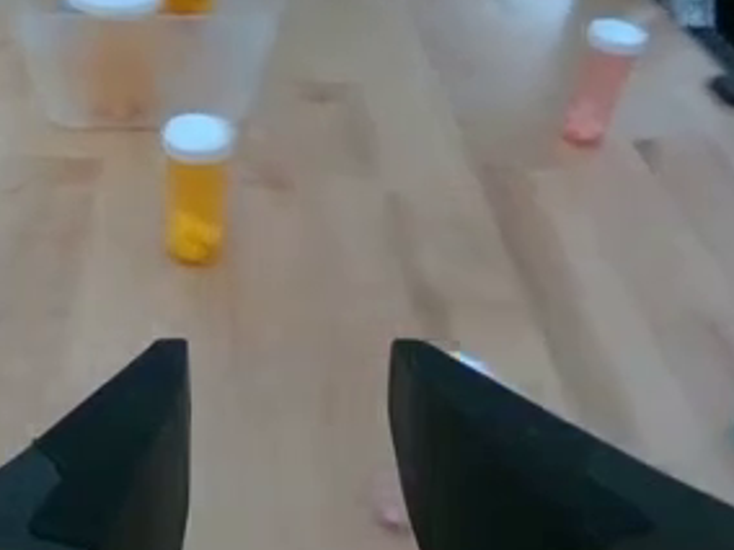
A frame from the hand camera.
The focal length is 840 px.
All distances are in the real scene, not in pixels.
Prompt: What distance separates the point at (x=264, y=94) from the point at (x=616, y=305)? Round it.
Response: 21 centimetres

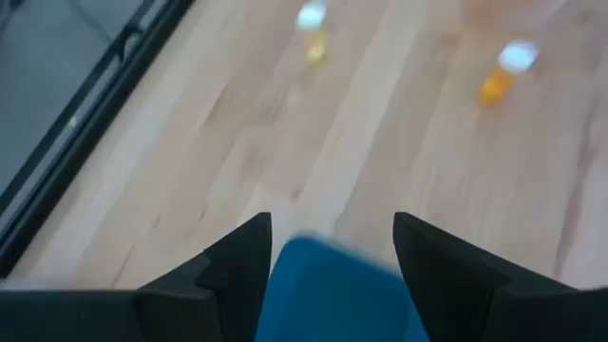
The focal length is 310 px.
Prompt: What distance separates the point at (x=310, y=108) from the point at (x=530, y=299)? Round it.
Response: 31 centimetres

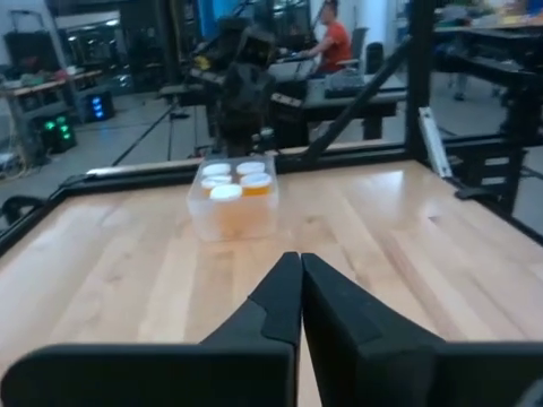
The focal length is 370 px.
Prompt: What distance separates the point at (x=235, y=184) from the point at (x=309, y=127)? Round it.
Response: 65 centimetres

